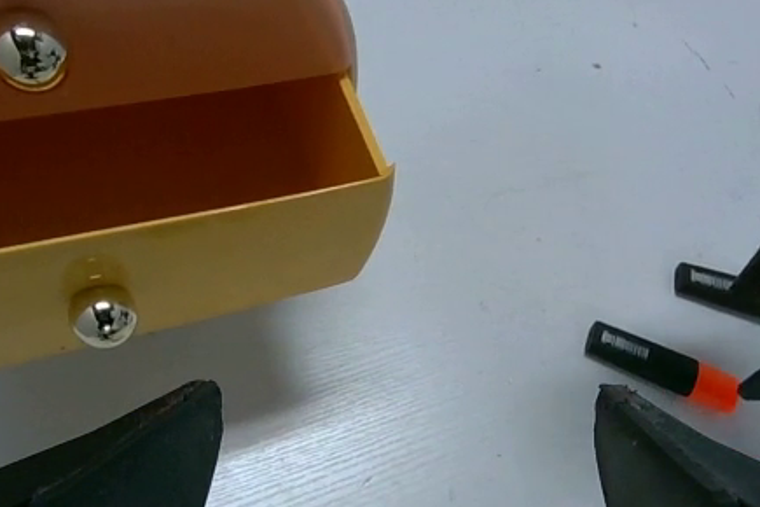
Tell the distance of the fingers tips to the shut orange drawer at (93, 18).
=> The shut orange drawer at (93, 18) is 0.150m away.
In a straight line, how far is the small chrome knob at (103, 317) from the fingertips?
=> Roughly 0.141m.
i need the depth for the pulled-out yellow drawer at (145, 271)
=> The camera is 0.243m from the pulled-out yellow drawer at (145, 271).
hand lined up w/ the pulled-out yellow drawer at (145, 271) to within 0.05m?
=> No.
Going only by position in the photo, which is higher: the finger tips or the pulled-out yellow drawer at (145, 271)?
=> The pulled-out yellow drawer at (145, 271) is higher in the photo.
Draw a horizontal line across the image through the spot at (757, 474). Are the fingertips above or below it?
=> In the image, the fingertips are above the spot at (757, 474).
